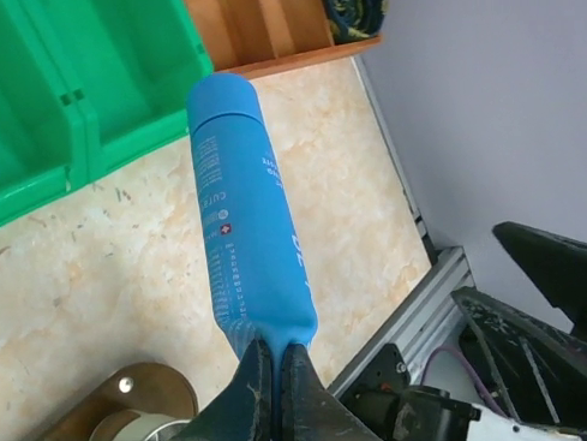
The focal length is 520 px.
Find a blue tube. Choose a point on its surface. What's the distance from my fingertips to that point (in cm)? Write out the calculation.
Where the fingertips would meet: at (278, 352), depth ≈ 14.9 cm
Blue tube: at (264, 309), depth ≈ 15.6 cm
Ahead = object depth − fingertip depth = 15.6 − 14.9 = 0.7 cm
Right of the fingertips ≈ -0.4 cm
Down from the fingertips ≈ -1.2 cm
Distance = √(ahead² + right² + down²) = √(0.7² + (-0.4)² + (-1.2)²) = 1.4 cm
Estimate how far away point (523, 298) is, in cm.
76.8
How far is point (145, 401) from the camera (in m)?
0.44
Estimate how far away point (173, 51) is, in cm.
41.7
